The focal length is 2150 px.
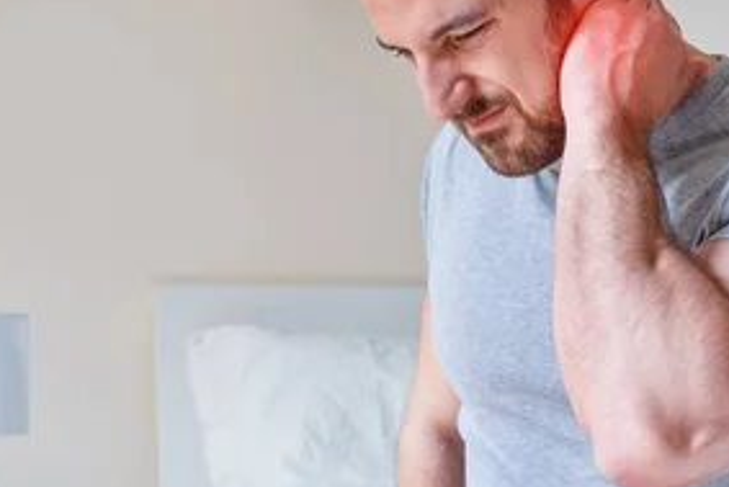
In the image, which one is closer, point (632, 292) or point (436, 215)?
point (632, 292)

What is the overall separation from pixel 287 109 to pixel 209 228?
0.74 ft

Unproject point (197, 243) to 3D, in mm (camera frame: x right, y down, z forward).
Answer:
(-260, 0, 3367)

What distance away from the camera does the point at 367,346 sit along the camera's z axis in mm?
3204

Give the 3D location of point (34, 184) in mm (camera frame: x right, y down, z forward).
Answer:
(-503, -90, 3311)

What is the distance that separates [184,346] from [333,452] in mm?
346

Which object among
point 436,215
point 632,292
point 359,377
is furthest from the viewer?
point 359,377

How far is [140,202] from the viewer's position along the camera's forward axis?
335 cm

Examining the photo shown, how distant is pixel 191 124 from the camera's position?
11.1 feet

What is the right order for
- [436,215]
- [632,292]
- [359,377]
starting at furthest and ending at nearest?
[359,377] → [436,215] → [632,292]

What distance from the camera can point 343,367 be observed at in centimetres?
314

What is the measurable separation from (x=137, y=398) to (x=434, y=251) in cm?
147

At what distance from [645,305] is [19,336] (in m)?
1.57

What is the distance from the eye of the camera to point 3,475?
3.30m

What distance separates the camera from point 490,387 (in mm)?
1785

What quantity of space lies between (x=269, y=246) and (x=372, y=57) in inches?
13.6

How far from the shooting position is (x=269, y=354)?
315 centimetres

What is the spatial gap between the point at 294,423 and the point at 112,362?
1.31 ft

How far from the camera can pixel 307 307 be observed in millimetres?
3336

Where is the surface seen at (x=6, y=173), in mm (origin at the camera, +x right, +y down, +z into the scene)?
(-544, -106, 3302)

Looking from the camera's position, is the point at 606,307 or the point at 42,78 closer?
the point at 606,307

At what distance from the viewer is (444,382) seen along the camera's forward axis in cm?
203

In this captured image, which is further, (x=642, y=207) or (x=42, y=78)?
(x=42, y=78)
